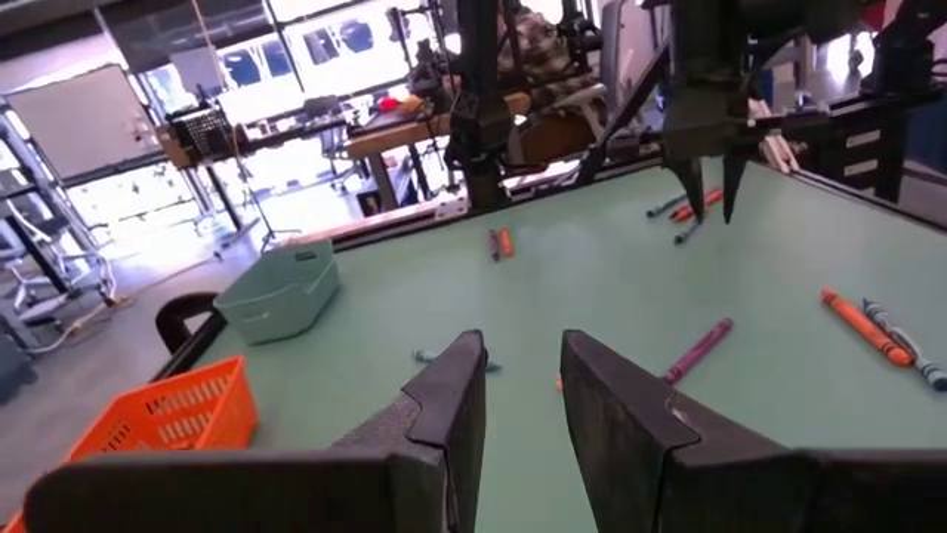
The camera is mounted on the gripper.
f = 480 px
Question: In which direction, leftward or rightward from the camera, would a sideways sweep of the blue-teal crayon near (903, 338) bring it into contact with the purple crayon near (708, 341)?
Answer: leftward

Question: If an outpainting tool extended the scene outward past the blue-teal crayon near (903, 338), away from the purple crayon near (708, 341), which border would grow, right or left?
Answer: right

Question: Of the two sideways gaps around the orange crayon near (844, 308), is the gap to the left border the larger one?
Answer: yes

